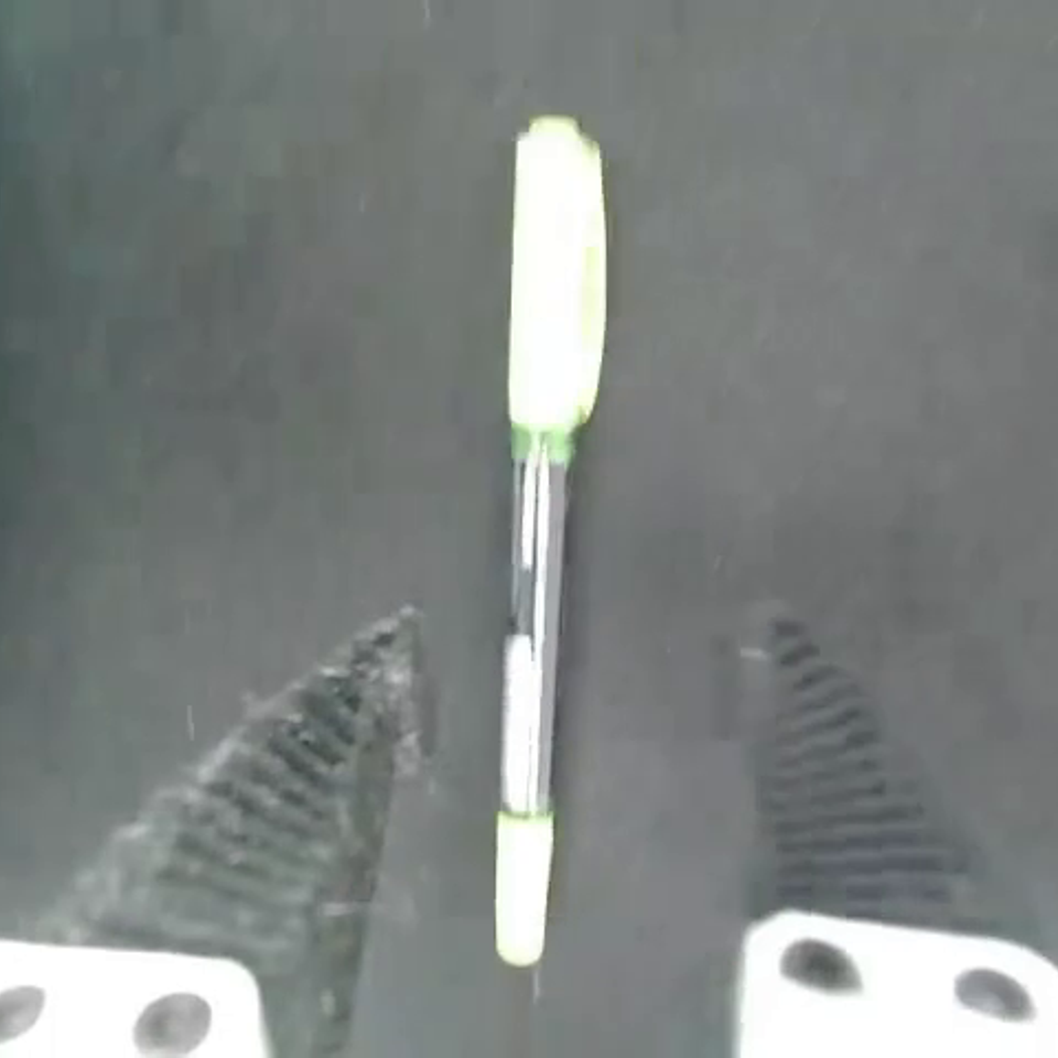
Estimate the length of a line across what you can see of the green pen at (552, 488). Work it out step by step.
True size ≈ 15.7 cm
Edge pixels: (539, 962), (563, 118)
Size in pixels = sqrt((563 - 539)^2 + (962 - 118)^2) = 844 px
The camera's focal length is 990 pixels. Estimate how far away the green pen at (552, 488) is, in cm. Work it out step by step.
Depth = focal length * true size / size in pixels = 990 * 15.7 / 844 = 18.4 cm
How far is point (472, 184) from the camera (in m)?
0.166
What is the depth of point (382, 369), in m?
0.171
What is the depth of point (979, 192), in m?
0.175
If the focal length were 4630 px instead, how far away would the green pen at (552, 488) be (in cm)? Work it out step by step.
Depth = focal length * true size / size in pixels = 4630 * 15.7 / 844 = 86.1 cm
